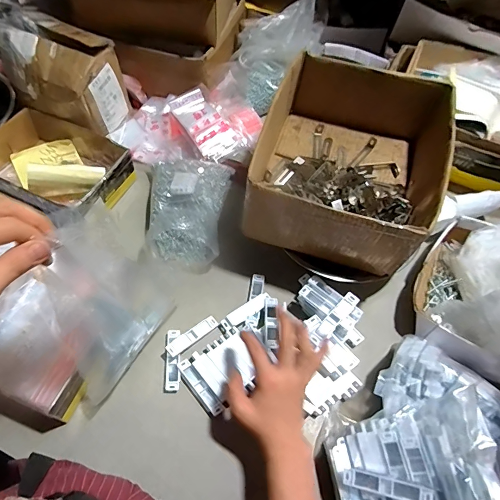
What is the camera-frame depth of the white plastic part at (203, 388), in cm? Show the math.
Opposite edges: (179, 362), (220, 414)
Physical size across the view ≈ 9.9 cm
Apparent size = √((220 - 179)² + (414 - 362)²) = 66 px
Focal length ≈ 370 px
Depth = focal length × physical size / apparent size = 370 × 9.9 / 66 = 55.5 cm
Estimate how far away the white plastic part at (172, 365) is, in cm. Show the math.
Opposite edges: (173, 329), (171, 393)
Physical size across the view ≈ 9.9 cm
Apparent size = √((173 - 171)² + (393 - 329)²) = 64 px
Depth = focal length × physical size / apparent size = 370 × 9.9 / 64 = 57.2 cm
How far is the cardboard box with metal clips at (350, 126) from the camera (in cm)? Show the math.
Opposite edges: (380, 71), (324, 260)
Physical size across the view ≈ 30.8 cm
Apparent size = √((380 - 324)² + (260 - 71)²) = 197 px
Depth = focal length × physical size / apparent size = 370 × 30.8 / 197 = 57.8 cm
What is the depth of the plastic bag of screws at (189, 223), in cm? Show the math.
Opposite edges: (191, 160), (191, 272)
Physical size across the view ≈ 20.4 cm
Apparent size = 272 - 160 = 112 px
Depth = focal length × physical size / apparent size = 370 × 20.4 / 112 = 67.4 cm
